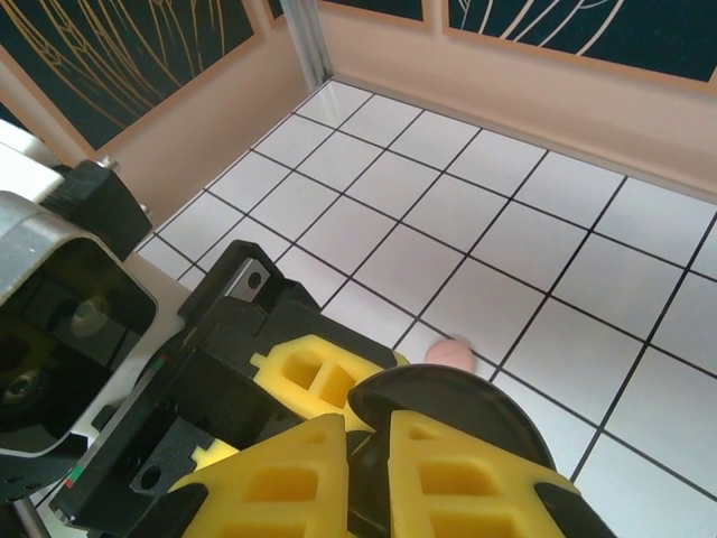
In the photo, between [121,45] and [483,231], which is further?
[121,45]

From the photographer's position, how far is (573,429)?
1.292ft

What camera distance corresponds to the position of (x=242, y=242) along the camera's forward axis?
15.5cm

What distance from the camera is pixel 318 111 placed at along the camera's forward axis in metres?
0.733

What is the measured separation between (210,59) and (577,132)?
53.8 centimetres

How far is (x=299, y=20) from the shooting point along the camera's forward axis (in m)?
0.735

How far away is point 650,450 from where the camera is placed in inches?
14.68

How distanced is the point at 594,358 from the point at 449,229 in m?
0.215

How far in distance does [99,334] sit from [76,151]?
61.0 cm

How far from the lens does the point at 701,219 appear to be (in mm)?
481

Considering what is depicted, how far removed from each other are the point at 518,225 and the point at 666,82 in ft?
0.682

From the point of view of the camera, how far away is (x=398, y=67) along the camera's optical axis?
70.3 centimetres

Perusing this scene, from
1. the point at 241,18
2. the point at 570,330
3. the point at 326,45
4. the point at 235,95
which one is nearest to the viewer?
the point at 570,330

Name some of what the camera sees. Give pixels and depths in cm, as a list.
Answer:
- brushed-metal post (303, 39): 76.1 cm
- glossy white tiled tabletop (538, 224): 52.1 cm
- black charging case (448, 399): 9.3 cm
- pink earbud (452, 353): 43.6 cm

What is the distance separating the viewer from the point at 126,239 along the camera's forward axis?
108 mm

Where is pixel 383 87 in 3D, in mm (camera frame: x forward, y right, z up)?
(737, 43, 310)

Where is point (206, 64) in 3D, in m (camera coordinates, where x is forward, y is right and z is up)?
(0.668, -0.230, 0.318)

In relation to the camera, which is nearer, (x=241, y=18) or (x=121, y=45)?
(x=121, y=45)
